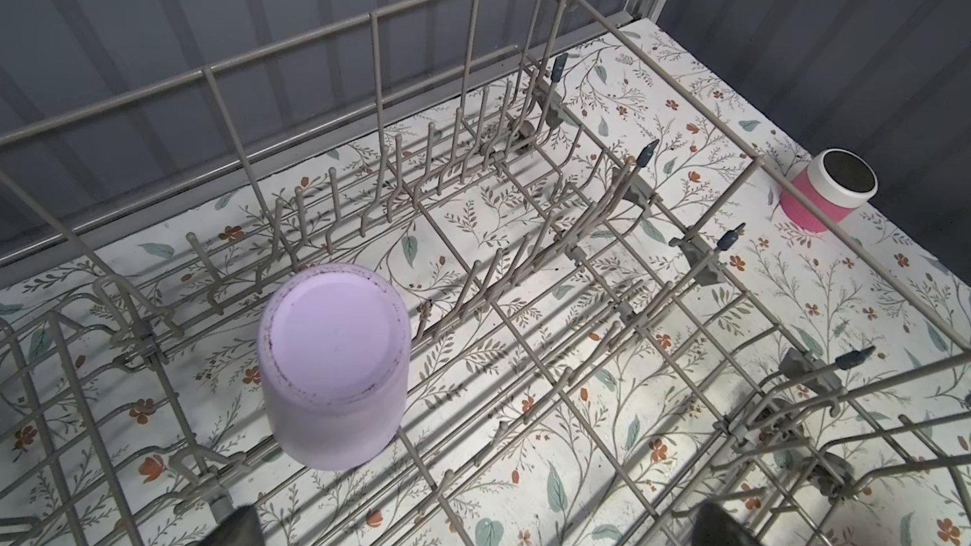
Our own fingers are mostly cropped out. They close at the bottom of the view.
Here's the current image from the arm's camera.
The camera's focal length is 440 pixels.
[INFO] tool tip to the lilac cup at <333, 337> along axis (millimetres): 88
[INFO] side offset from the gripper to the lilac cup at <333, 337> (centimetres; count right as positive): -5.6
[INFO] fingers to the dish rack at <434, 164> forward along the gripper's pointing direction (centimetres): 39.8
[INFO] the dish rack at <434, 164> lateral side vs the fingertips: left
